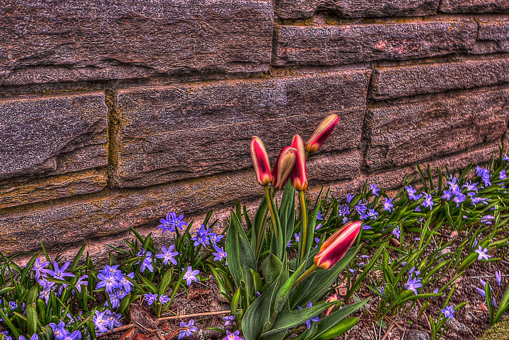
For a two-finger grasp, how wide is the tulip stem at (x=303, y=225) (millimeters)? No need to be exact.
~6 millimetres
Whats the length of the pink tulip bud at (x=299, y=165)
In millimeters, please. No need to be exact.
~52 millimetres
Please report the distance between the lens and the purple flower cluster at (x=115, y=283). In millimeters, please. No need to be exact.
~561 millimetres
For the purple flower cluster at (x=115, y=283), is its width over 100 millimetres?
No
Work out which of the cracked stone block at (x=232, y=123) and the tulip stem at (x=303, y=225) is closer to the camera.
The tulip stem
